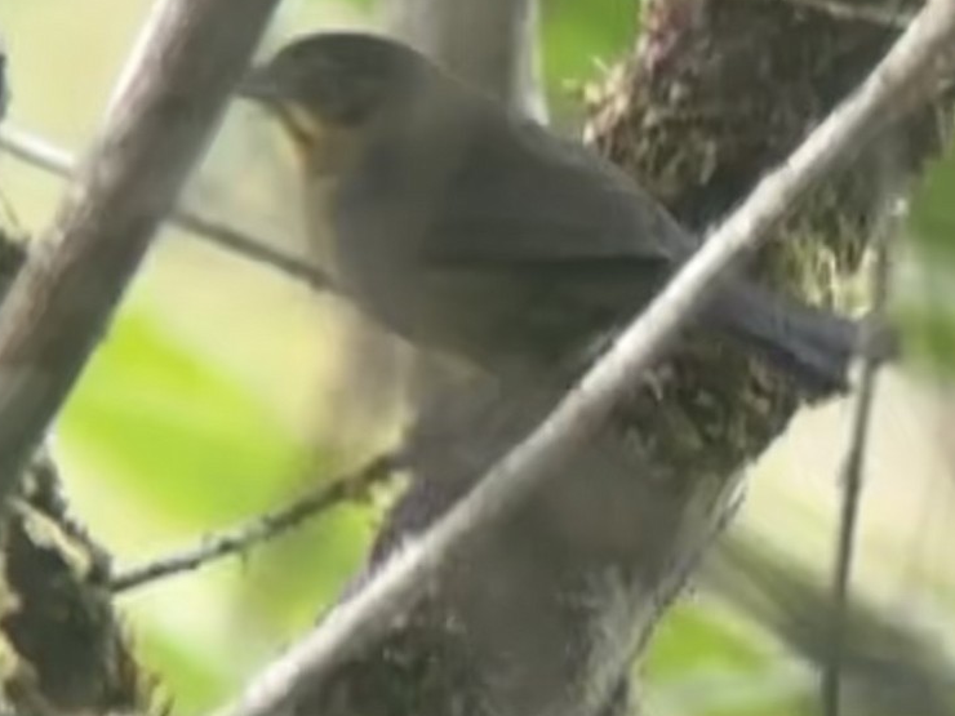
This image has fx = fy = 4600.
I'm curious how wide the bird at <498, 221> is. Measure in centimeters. The bird at <498, 221>: about 5.6 cm.
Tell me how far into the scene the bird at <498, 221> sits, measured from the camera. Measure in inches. The bird at <498, 221> sits about 42.6 in away.
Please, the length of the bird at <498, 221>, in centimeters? Somewhere around 15.0 cm.
